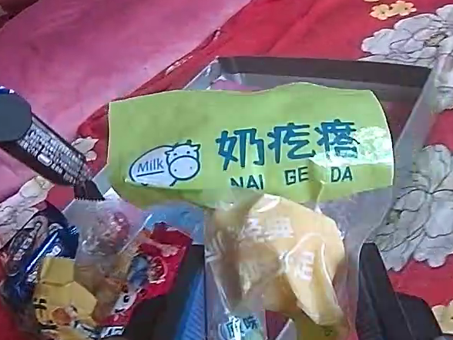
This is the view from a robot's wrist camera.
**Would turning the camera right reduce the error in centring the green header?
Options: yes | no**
yes

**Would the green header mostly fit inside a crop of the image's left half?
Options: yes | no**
no

